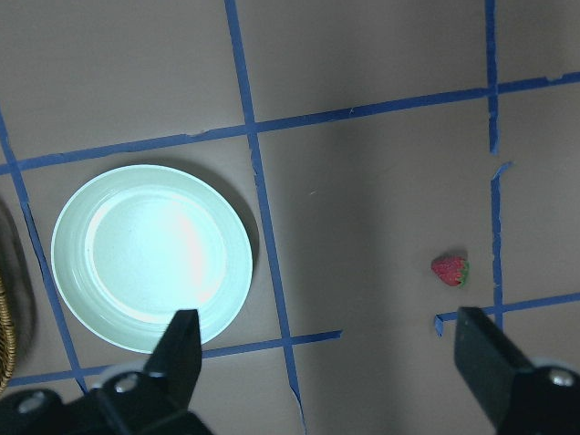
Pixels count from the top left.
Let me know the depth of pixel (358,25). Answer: About 39 centimetres
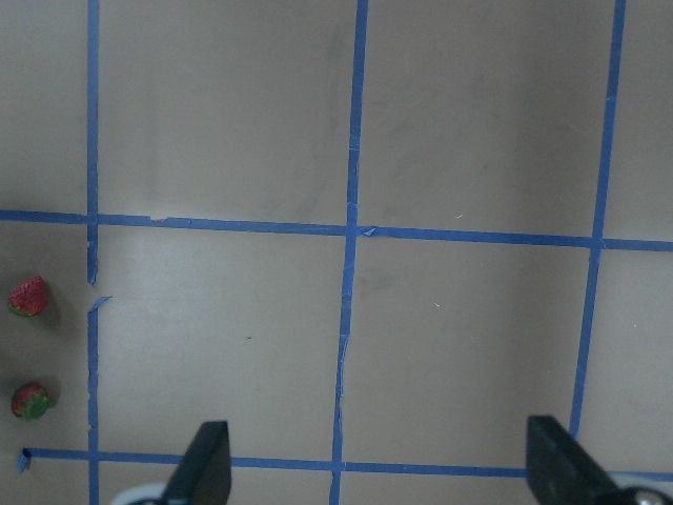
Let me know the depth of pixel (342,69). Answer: About 44 centimetres
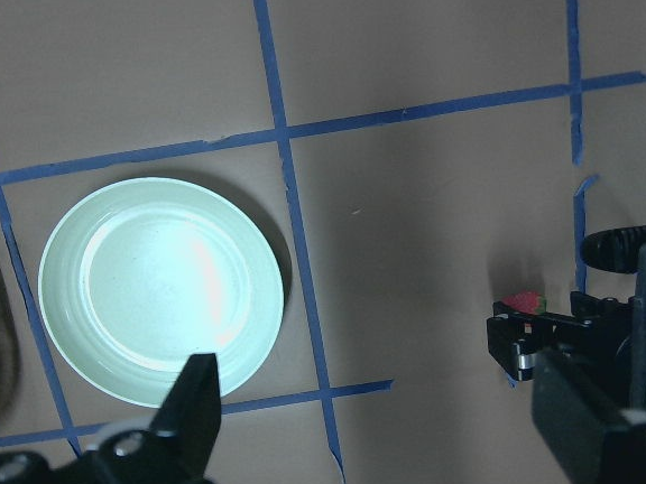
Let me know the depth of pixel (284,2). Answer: About 39 centimetres
